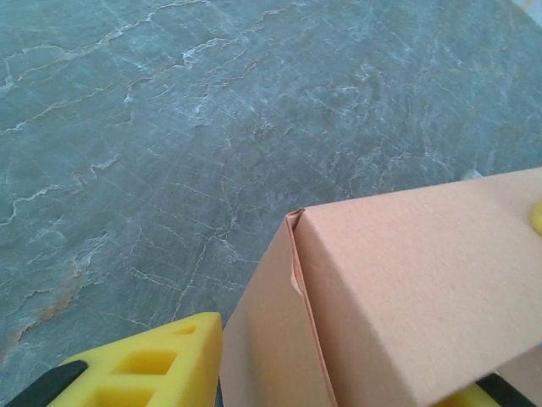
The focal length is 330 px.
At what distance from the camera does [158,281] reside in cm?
14.8

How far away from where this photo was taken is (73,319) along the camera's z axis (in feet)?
0.432

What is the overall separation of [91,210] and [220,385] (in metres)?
0.096

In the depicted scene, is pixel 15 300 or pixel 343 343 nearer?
pixel 343 343

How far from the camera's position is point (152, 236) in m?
0.156

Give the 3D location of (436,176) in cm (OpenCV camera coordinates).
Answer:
(12.2, -2.0, 23.8)

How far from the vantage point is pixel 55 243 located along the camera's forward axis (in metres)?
0.141

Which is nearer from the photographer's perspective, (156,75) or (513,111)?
(156,75)

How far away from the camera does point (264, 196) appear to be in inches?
7.29

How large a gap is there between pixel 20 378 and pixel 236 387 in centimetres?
7.8

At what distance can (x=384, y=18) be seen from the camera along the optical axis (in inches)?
12.38

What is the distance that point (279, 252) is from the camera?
0.268 feet

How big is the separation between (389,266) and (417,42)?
0.320m

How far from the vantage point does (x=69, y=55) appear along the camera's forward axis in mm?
185

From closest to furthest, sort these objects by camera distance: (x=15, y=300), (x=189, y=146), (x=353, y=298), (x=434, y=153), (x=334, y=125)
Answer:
(x=353, y=298)
(x=15, y=300)
(x=189, y=146)
(x=334, y=125)
(x=434, y=153)

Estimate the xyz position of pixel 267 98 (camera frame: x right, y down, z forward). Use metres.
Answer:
(0.000, -0.069, 0.218)

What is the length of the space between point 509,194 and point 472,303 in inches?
1.55
